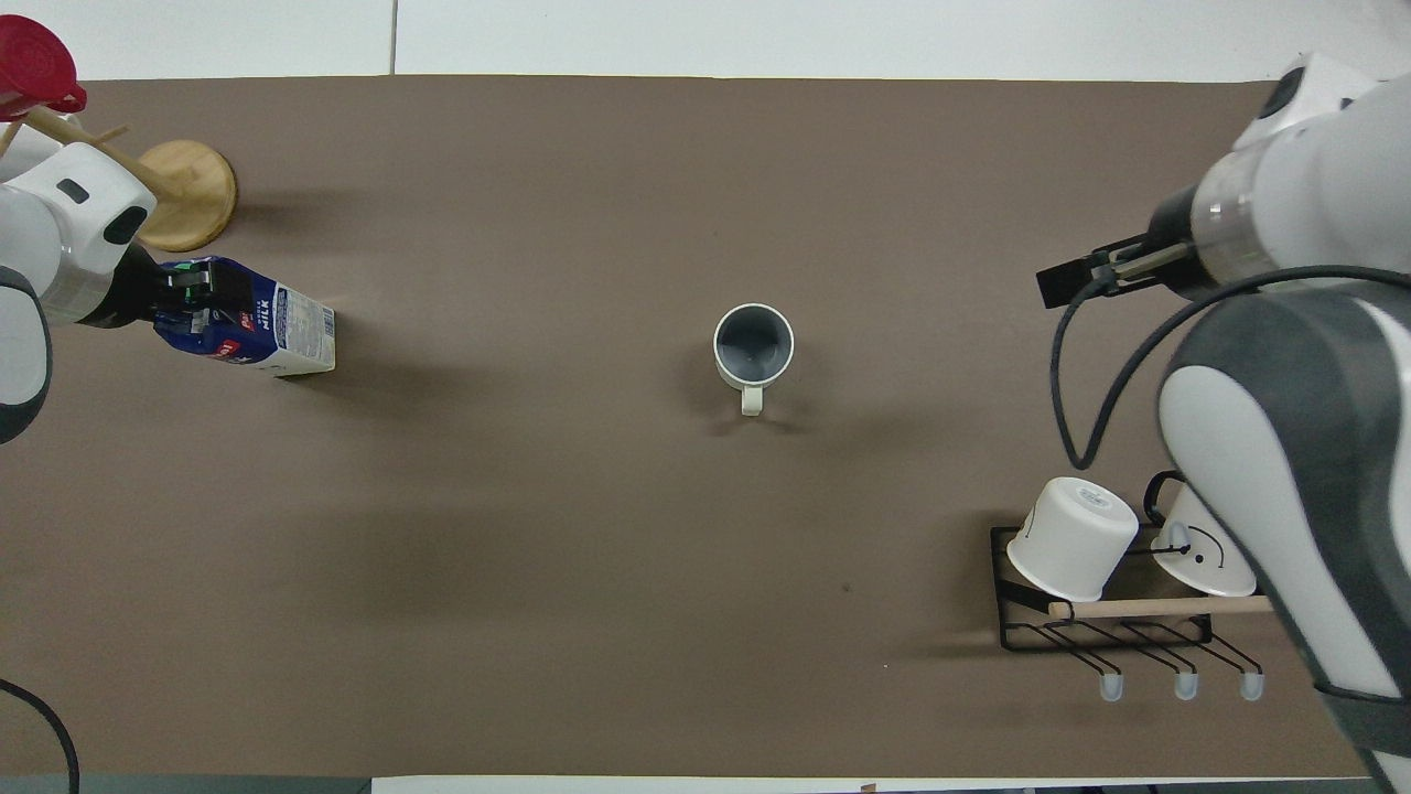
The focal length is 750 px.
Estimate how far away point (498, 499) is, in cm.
84.4
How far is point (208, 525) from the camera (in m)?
0.841
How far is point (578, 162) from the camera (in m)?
0.888
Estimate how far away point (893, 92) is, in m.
0.893
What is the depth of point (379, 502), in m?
0.841
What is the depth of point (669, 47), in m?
0.909
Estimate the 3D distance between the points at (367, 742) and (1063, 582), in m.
0.730
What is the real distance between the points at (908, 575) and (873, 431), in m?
0.163
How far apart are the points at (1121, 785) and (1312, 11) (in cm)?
93.8
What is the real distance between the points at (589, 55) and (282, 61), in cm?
37.1
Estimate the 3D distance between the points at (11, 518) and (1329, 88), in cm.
122.1
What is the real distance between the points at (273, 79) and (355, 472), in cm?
48.6
